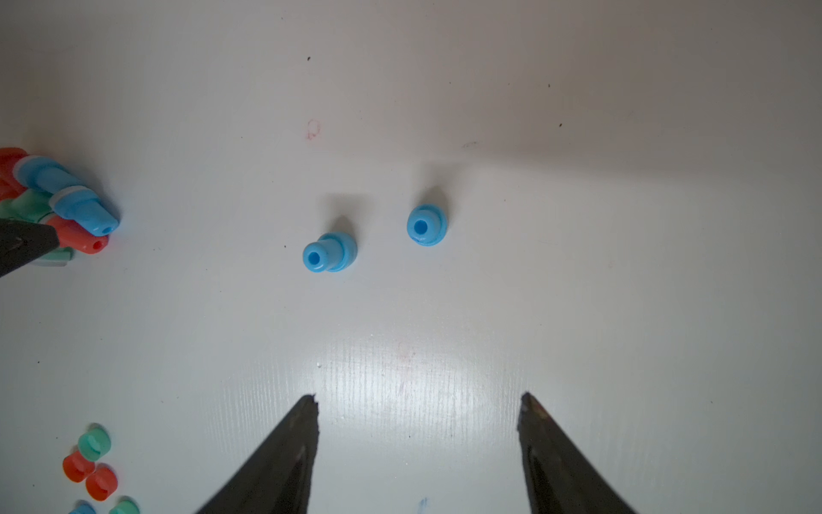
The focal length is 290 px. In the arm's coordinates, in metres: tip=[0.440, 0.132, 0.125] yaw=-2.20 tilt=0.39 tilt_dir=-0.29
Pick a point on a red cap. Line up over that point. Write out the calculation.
Red cap: pixel (101, 482)
Going straight down, the gripper lands at: (440, 312)
Error right in the picture: about -0.319 m
Error up in the picture: about -0.173 m
Picture right, in the arm's axes = (cos(yaw), sin(yaw)) = (cos(-2.20), sin(-2.20)) = (-0.589, -0.808)
Picture up, in the arm's axes = (-sin(yaw), cos(yaw)) = (0.808, -0.589)
Move = error right * picture right + error up * picture up = -0.319 * (-0.589, -0.808) + (-0.173) * (0.808, -0.589) = (0.048, 0.360) m
Goal = tip + move = (0.440, 0.132) + (0.048, 0.360) = (0.488, 0.492) m
Distance to move = sqrt(0.048^2 + 0.360^2) = 0.363 m
Lined up already (within 0.02 m)? 0.363 >= 0.02, so no
